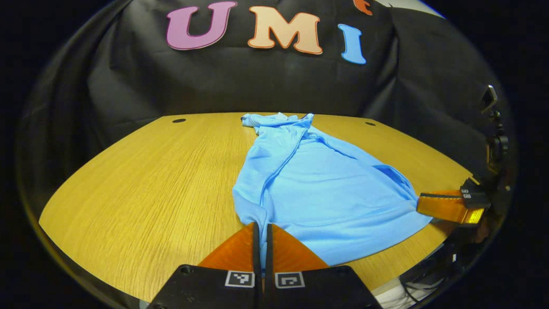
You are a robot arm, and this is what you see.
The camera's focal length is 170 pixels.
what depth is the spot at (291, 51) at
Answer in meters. 0.591 meters.
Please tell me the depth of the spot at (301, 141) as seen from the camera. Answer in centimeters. I'd estimate 36.5 centimeters.
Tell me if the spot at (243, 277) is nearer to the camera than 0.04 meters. No.
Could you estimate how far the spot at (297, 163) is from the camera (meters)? The depth is 0.285 meters.
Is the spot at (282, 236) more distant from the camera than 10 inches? No.
